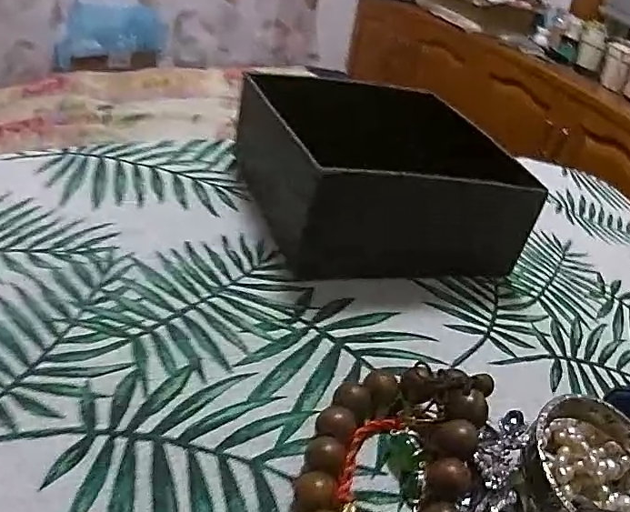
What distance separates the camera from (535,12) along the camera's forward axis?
1698 mm

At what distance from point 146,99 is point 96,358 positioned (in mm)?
1151

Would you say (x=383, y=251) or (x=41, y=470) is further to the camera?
(x=383, y=251)

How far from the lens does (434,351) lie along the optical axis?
235mm

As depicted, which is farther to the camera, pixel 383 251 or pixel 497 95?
pixel 497 95

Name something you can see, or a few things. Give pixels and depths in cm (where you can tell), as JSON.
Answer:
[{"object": "open black box", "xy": [382, 207], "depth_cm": 24.2}, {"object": "brown wooden bead bracelet", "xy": [336, 489]}, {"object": "wooden sideboard", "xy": [555, 107], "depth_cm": 143.4}]

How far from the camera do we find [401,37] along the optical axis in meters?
2.000

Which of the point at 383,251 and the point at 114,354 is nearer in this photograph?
the point at 114,354

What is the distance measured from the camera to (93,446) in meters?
0.160

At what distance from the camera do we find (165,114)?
116.4cm

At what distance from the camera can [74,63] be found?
1712 millimetres

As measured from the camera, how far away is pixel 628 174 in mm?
1245

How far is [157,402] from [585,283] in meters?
0.268

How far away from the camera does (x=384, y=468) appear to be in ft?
0.585

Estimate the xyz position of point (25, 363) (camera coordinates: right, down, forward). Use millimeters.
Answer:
(-105, 35, 181)

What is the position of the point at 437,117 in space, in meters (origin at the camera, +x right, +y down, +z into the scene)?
(0.080, -0.092, 0.353)

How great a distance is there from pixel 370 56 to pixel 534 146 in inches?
36.15

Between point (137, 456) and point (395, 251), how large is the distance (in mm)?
150
